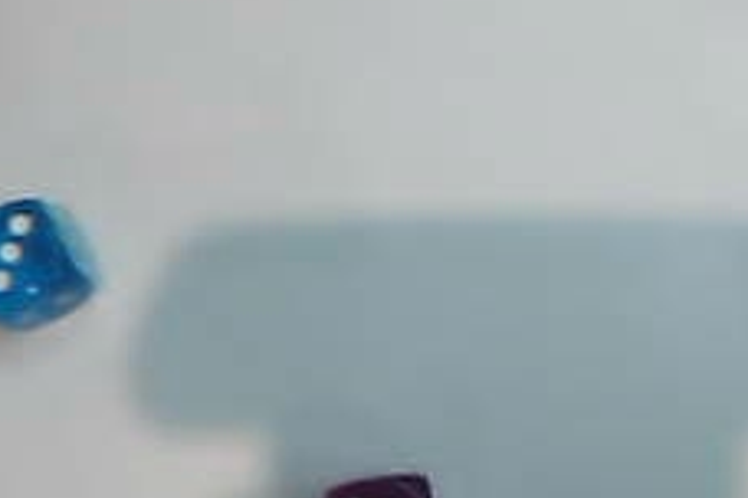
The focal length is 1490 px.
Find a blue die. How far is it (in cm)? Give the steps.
Pixel: (31, 267)
Opposite edges: (0, 209), (54, 317)
Apparent span = sqrt((54 - 0)^2 + (317 - 209)^2) = 121 px
Actual span ≈ 1.4 cm
Distance = focal length * actual span / apparent span = 1490 * 1.4 / 121 = 17.2 cm
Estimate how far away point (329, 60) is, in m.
0.185
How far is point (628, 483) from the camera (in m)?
0.174
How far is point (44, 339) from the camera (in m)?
0.180
